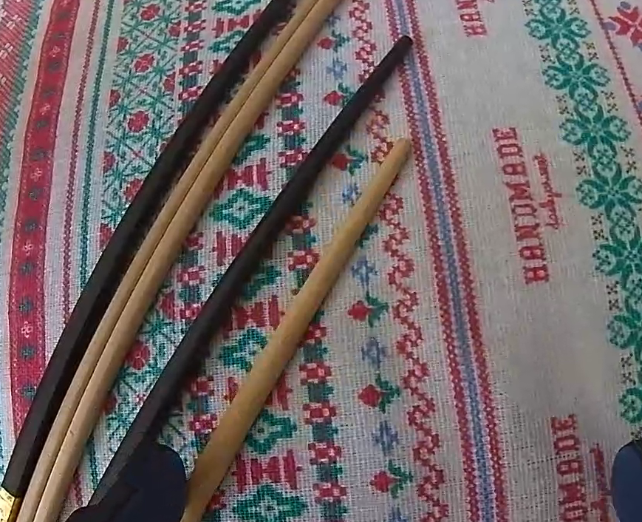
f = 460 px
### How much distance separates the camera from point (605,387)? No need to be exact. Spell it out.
Eleven centimetres.

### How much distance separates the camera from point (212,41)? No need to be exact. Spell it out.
Fifteen centimetres.

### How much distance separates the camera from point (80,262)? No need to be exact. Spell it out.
Fourteen centimetres.

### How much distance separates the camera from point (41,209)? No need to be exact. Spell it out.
Fifteen centimetres.

